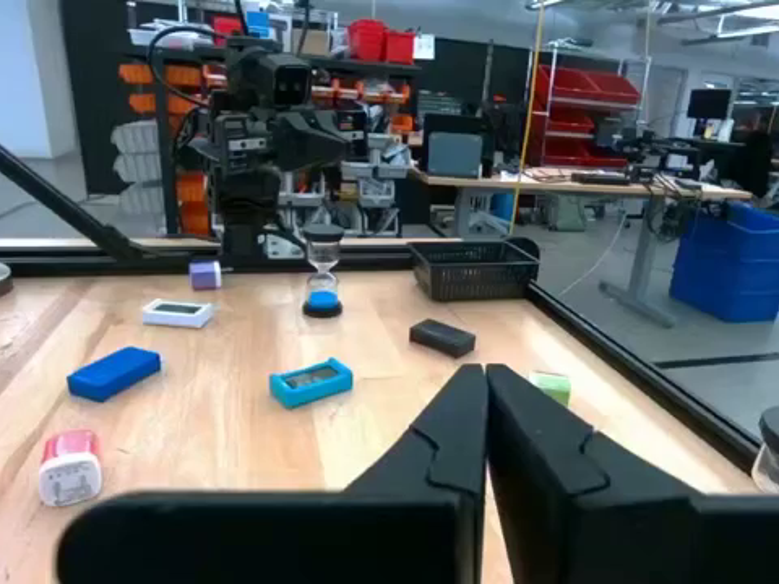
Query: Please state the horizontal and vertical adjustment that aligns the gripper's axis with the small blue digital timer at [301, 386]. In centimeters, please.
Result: 11.6 to the left, 16.4 down
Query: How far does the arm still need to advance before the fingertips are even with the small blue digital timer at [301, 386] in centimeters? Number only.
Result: 27.8
